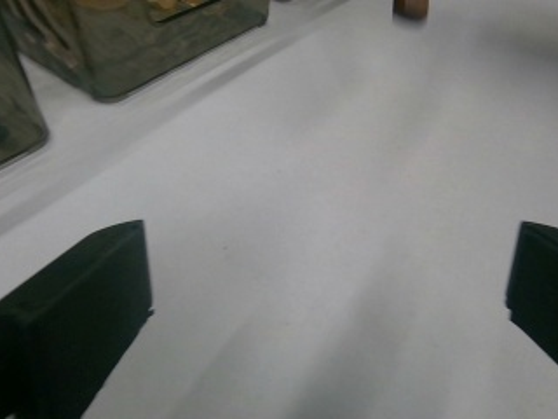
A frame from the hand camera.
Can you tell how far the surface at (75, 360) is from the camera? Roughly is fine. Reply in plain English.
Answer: 6 cm from the camera.
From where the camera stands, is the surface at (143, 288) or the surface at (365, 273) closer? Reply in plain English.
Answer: The surface at (143, 288) is closest.
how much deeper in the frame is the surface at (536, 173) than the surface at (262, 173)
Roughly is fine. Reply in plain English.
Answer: by 3 cm
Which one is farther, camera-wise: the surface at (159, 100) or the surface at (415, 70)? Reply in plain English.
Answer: Farther: the surface at (415, 70)
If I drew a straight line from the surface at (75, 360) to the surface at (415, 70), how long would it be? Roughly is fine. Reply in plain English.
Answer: Estimated: 28 cm.
